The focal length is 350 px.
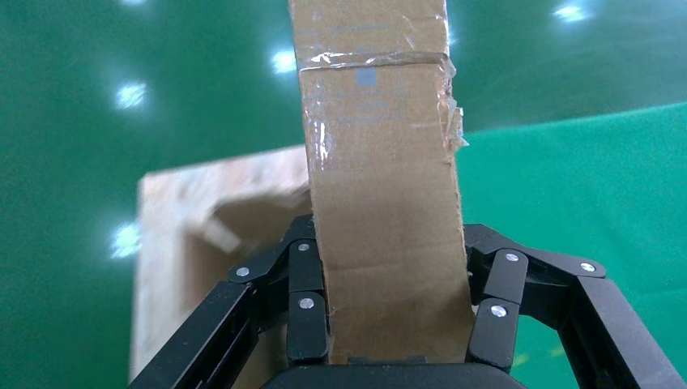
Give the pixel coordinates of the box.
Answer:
(381,163)

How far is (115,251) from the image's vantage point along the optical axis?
57.8 cm

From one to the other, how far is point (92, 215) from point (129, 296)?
0.158m

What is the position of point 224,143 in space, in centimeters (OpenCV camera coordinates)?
(-21.4, -9.9, 62.5)

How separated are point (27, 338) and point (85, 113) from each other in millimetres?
389

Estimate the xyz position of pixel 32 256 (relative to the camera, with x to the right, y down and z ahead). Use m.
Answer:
(-0.516, 0.095, 0.578)

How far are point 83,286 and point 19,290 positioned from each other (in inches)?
4.03

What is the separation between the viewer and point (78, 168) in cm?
61.9

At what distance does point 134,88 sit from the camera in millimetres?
661

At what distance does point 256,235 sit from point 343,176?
1.422 feet

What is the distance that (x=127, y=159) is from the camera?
2.040 feet

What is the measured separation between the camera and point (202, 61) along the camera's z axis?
2.213ft

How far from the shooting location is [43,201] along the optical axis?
0.604 metres

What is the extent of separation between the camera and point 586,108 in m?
0.636

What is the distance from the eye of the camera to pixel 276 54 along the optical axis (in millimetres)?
673
